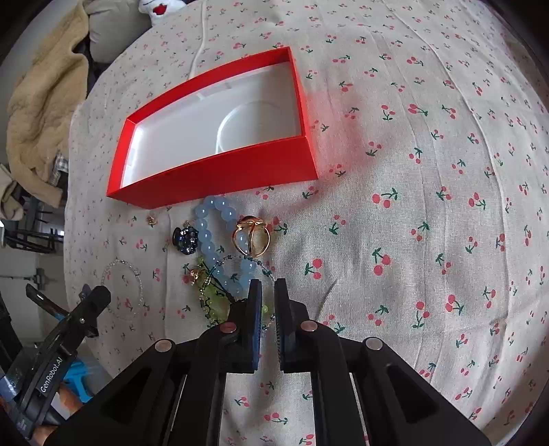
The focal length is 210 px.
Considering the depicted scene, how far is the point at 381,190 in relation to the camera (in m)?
0.126

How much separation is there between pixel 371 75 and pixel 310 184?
0.419 ft

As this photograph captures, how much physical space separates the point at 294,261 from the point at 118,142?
20.4 centimetres

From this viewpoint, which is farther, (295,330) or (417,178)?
(417,178)

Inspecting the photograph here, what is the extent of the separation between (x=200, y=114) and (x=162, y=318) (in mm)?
192

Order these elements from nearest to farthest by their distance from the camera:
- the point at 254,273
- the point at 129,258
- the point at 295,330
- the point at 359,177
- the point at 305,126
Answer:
the point at 295,330 < the point at 305,126 < the point at 359,177 < the point at 254,273 < the point at 129,258

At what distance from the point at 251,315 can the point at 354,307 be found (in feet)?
0.249

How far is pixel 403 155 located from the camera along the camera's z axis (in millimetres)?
121

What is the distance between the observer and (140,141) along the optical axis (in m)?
0.176

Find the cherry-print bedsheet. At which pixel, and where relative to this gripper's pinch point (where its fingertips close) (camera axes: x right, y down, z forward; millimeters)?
(429, 213), offset (107, -49, -18)

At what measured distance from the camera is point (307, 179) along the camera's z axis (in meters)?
0.148

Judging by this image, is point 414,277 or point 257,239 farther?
point 257,239

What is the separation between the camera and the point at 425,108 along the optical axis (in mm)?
116

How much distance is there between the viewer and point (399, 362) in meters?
0.050

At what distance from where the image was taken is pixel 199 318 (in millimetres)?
162

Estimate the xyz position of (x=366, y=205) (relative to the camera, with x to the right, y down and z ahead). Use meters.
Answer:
(0.065, -0.018, 0.129)

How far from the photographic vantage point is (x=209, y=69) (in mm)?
202

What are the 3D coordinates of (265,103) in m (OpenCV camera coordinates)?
(-0.003, -0.095, 0.134)
